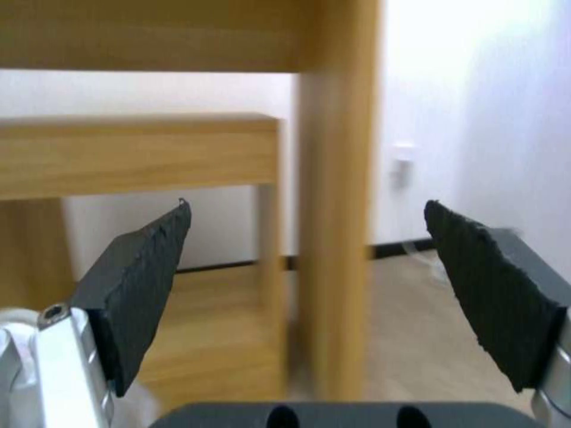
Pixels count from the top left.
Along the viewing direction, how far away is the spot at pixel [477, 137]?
125.4 cm
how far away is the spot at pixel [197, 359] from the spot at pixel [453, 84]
121.4 cm
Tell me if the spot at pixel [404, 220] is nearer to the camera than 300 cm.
Yes
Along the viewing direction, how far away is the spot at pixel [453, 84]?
117.3 cm
